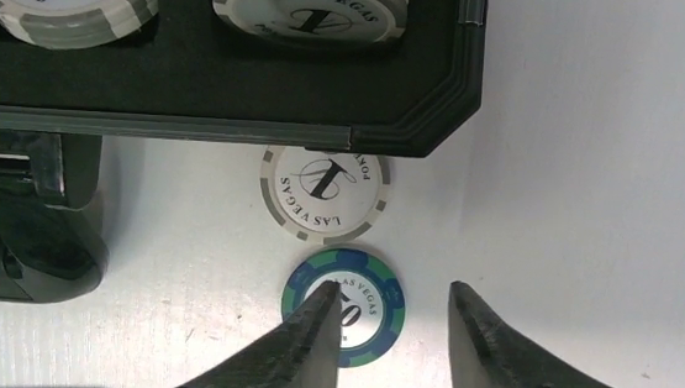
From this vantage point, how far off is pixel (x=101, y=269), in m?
I'd estimate 0.163 meters.
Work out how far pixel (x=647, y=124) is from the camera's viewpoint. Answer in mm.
Looks like 155 millimeters.
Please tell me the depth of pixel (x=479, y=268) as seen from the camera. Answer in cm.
It's roughly 16.6 centimeters from the lens.
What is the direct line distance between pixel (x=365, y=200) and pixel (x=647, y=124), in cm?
That's roughly 9.0 centimeters.
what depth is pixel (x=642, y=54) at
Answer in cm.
It's roughly 15.2 centimeters from the lens.
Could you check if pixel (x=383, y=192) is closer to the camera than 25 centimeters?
yes
